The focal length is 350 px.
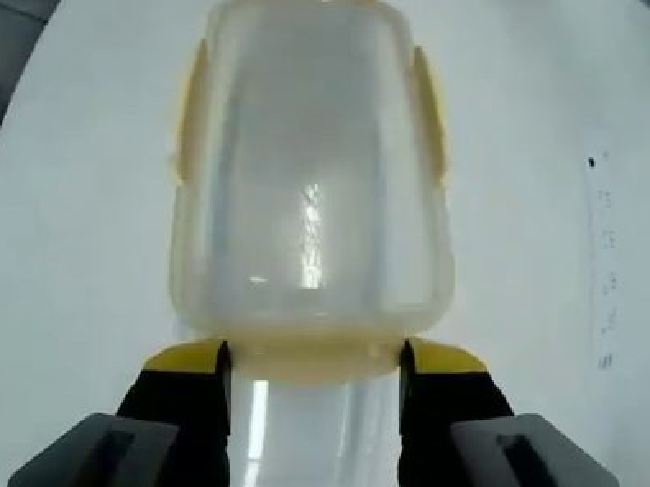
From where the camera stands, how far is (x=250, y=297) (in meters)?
0.177

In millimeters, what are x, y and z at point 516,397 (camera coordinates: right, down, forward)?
(157, 134, 238)

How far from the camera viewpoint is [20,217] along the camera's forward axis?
7.70 inches

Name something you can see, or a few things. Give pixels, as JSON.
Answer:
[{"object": "clear plastic container", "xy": [309, 168]}]

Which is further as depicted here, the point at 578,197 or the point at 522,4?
the point at 522,4

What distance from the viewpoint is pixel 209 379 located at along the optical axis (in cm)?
8.3

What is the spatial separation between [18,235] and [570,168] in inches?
19.35

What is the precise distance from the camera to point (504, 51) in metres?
0.281

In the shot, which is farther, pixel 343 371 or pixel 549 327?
pixel 549 327

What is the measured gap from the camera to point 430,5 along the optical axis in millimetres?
274

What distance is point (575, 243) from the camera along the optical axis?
0.866 ft

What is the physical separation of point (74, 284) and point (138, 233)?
0.065 m

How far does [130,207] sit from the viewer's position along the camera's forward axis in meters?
0.213

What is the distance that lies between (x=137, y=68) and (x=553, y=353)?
428 millimetres

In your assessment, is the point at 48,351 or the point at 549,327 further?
the point at 549,327

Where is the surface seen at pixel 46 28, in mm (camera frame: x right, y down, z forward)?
(-281, -202, 212)

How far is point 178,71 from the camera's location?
229 mm

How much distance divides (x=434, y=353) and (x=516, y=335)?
19.3 centimetres
